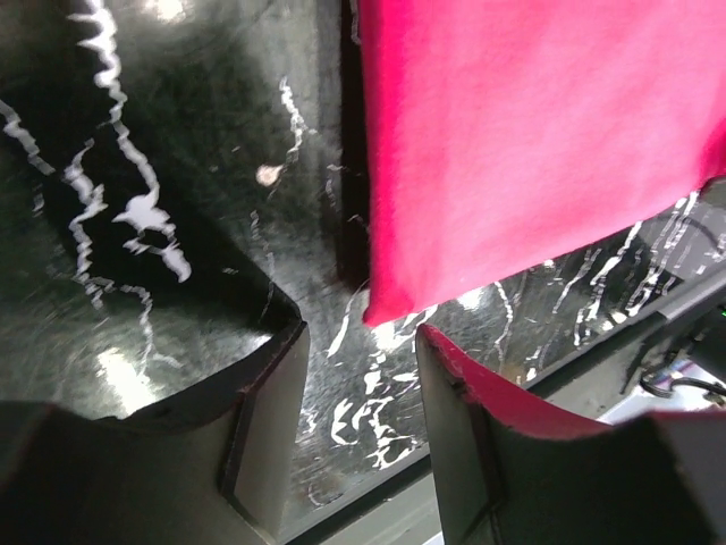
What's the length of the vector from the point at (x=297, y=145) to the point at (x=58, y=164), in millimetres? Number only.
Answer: 52
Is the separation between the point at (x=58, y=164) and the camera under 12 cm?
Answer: Yes
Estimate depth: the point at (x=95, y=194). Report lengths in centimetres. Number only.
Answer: 9.5
